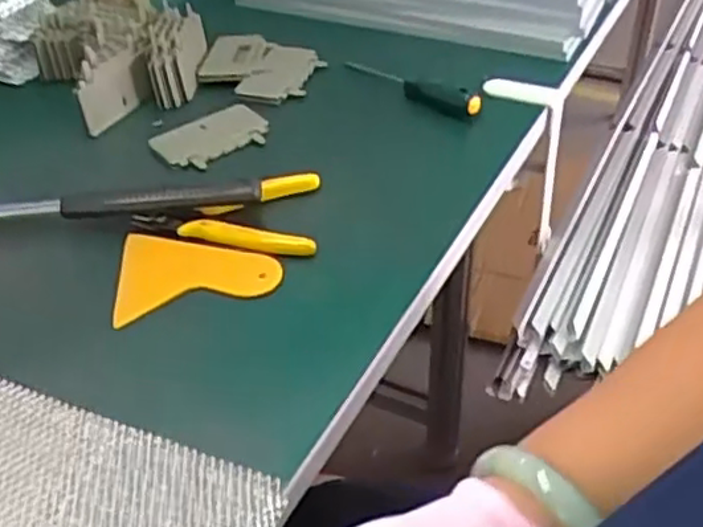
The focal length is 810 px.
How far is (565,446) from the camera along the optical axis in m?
0.336

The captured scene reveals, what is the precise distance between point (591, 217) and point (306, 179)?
0.311m

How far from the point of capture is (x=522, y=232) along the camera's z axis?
151.4cm

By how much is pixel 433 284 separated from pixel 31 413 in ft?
0.774

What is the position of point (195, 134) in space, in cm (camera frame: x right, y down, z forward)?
(-11.7, -9.7, 60.8)

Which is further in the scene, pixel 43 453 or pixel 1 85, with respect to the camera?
pixel 1 85

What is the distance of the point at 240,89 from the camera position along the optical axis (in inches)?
26.21

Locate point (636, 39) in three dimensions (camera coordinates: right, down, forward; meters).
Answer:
(0.594, -0.468, 1.712)

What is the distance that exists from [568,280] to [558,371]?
8.6cm

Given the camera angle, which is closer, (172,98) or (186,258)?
(186,258)

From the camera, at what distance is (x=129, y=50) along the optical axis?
2.140 ft

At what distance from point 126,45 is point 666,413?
1.662 feet

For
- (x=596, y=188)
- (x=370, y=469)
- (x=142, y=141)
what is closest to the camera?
(x=142, y=141)

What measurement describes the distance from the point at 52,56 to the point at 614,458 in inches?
22.43

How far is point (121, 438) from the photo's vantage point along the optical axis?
39.5cm

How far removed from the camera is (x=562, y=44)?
2.181 ft

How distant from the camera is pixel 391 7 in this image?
71.4 cm

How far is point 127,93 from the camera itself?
2.141ft

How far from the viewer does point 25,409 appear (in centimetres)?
41.1

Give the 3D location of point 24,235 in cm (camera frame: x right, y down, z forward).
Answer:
(-22.1, -1.9, 54.3)

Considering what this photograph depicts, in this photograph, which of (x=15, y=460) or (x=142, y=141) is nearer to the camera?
(x=15, y=460)

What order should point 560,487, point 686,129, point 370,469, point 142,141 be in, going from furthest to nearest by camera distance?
point 370,469 → point 686,129 → point 142,141 → point 560,487

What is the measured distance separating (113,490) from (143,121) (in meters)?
0.343
